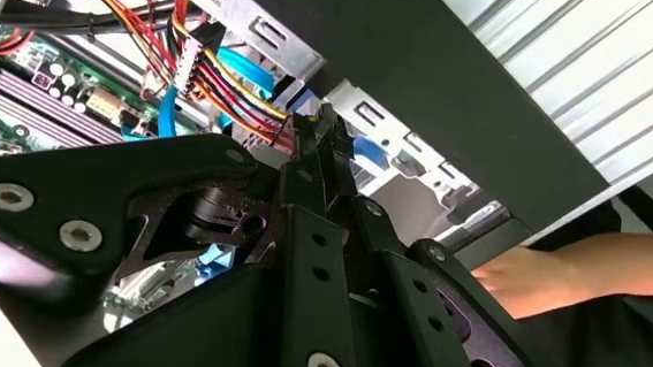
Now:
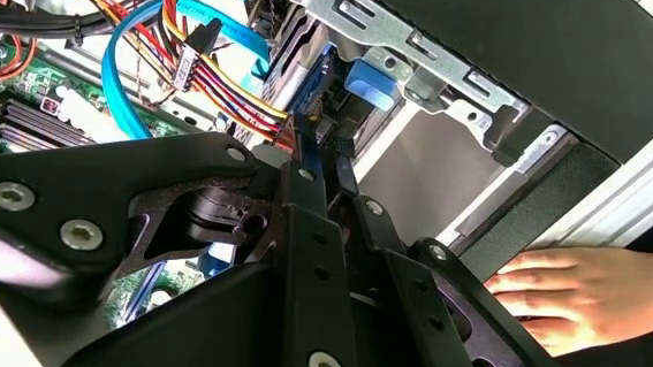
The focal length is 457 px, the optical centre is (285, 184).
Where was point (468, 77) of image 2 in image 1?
[441, 165]
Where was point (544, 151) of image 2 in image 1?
[484, 216]
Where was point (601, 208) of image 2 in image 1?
hidden
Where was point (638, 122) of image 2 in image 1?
[552, 209]
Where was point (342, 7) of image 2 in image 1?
[360, 109]
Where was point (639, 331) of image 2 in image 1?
[524, 315]
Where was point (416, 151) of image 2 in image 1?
hidden
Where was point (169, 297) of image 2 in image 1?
hidden
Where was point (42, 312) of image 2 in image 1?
on the gripper
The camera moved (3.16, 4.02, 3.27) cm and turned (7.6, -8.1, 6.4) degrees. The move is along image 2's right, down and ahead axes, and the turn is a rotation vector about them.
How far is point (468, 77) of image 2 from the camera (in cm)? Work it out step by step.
Match in image 1: (441, 165)
Lens distortion: small
Corrected for the turn = (441, 165) rotated by (-7.6, 8.1, -6.4) degrees = (518, 204)
Shift in y = 204 - 77 = 127 px
Pixels from centre = 204 - 184 = 20 px
Depth = (focal length * move down - pixels from centre * move ahead) / shift = (457 * 4.02 - 20 * 3.27) / 127 = (1837.14 - 65.4) / 127 = 1771.74 / 127 = 14.0 cm
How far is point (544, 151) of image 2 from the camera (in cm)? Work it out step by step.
Match in image 1: (484, 216)
Lens distortion: small
Corrected for the turn = (484, 216) rotated by (-7.6, 8.1, -6.4) degrees = (577, 254)
Shift in y = 254 - 151 = 103 px
Pixels from centre = 254 - 184 = 70 px
Depth = (focal length * move down - pixels from centre * move ahead) / shift = (457 * 4.02 - 70 * 3.27) / 103 = (1837.14 - 228.9) / 103 = 1608.24 / 103 = 15.6 cm
